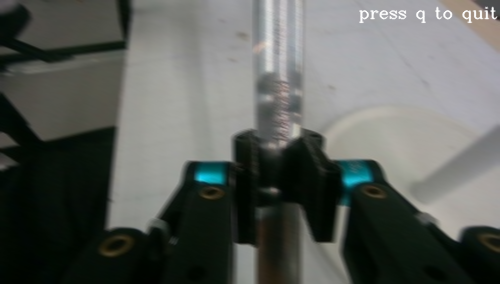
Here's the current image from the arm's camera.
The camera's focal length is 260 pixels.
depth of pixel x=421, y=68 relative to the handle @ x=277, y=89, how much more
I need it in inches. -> 9.4 inches.
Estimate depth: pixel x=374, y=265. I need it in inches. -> 2.4 inches.
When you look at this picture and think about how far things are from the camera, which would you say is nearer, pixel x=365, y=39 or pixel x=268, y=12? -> Pixel x=268, y=12.
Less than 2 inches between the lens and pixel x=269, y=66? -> No.
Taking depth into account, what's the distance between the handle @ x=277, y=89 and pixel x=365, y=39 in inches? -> 13.5 inches.
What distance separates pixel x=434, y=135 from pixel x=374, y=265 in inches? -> 10.1 inches.
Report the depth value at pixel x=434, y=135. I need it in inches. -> 10.2 inches.
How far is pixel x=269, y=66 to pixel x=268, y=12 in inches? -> 0.8 inches.
